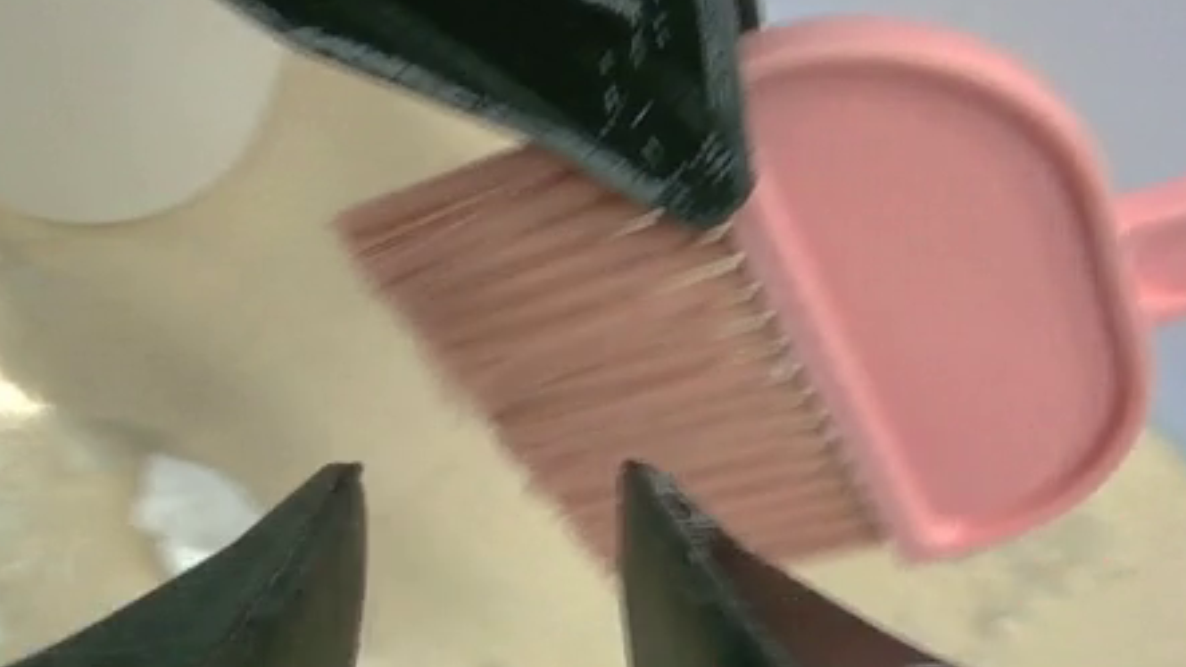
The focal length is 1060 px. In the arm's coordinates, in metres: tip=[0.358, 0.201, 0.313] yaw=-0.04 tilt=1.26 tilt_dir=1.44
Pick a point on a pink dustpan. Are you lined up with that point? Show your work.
Pink dustpan: at (967, 290)
Where the gripper would land, going straight down: (281, 665)
Gap right in the picture ≈ 0.075 m
Gap up in the picture ≈ 0.033 m
Picture right, in the arm's axes = (cos(yaw), sin(yaw)) = (cos(-0.04), sin(-0.04)) = (0.999, -0.040)
Picture up, in the arm's axes = (-sin(yaw), cos(yaw)) = (0.040, 0.999)
Move = gap right × picture right + gap up × picture up = 0.075 × (0.999, -0.040) + 0.033 × (0.040, 0.999) = (0.076, 0.030) m
Goal = tip + move = (0.358, 0.201) + (0.076, 0.030) = (0.434, 0.231) m
Distance to move = √(0.076² + 0.030²) = 0.082 m
Lined up (within 0.02 m)? 0.082 ≥ 0.02, so no
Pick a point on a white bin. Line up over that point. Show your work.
White bin: at (81, 87)
Where the gripper would land, going straight down: (281, 665)
Gap right in the picture ≈ -0.088 m
Gap up in the picture ≈ 0.162 m
Picture right, in the arm's axes = (cos(yaw), sin(yaw)) = (cos(-0.04), sin(-0.04)) = (0.999, -0.040)
Picture up, in the arm's axes = (-sin(yaw), cos(yaw)) = (0.040, 0.999)
Move = gap right × picture right + gap up × picture up = -0.088 × (0.999, -0.040) + 0.162 × (0.040, 0.999) = (-0.081, 0.165) m
Goal = tip + move = (0.358, 0.201) + (-0.081, 0.165) = (0.277, 0.366) m
Distance to move = √((-0.081)² + 0.165²) = 0.184 m
Already lined up (within 0.02 m)? 0.184 ≥ 0.02, so no
